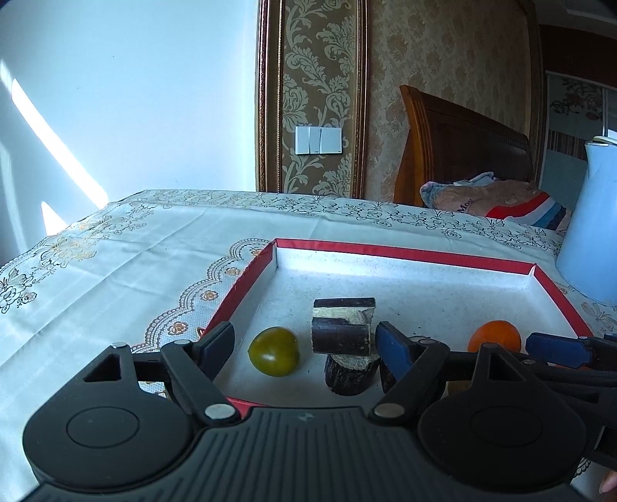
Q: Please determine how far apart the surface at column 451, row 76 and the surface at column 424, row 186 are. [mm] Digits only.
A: 738
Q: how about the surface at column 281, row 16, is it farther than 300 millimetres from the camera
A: yes
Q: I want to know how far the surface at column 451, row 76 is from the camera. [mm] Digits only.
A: 1152
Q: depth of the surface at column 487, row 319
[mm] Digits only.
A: 233
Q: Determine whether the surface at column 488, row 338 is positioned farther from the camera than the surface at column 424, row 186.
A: no
